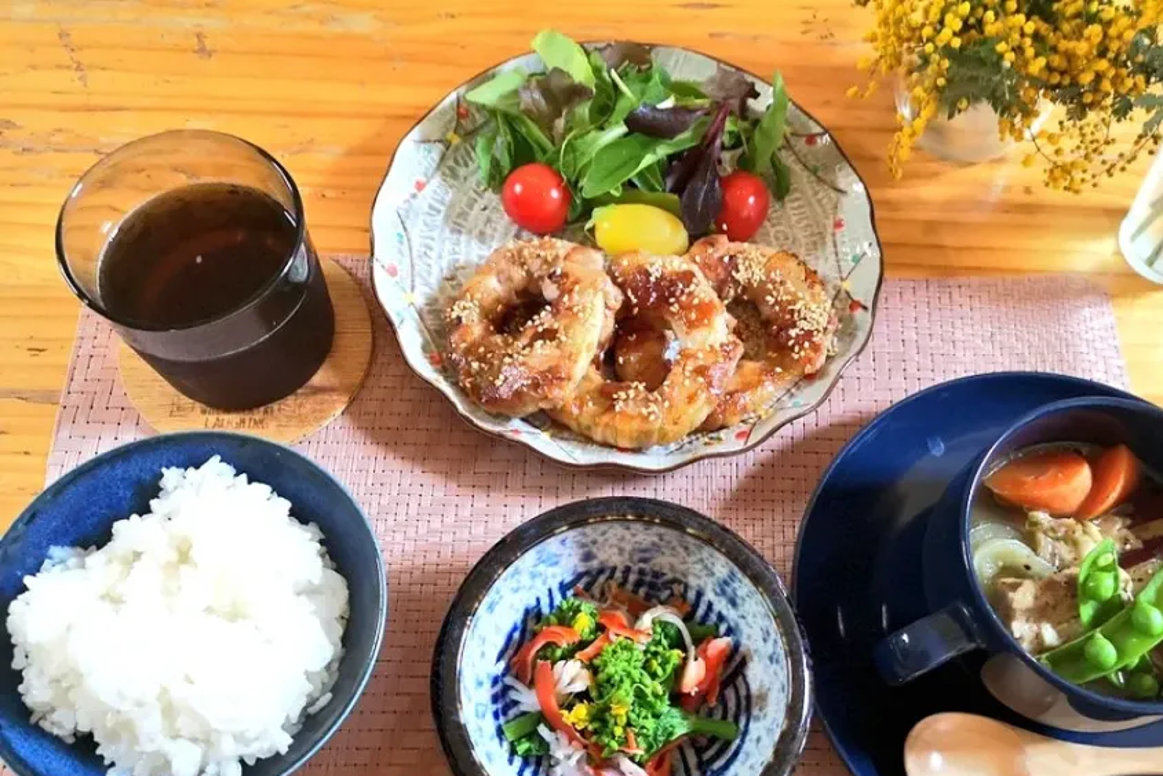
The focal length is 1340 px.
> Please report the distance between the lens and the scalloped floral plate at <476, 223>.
22.0 inches from the camera.
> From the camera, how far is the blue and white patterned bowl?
Close to 17.7 inches.
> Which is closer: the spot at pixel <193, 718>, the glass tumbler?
Looks like the spot at pixel <193, 718>.
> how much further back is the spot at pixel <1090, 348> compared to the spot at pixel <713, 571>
Looks like 3.7 inches.
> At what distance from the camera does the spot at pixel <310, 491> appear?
Its depth is about 18.1 inches.
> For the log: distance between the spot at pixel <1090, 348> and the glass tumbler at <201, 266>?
I get 13.7 inches.
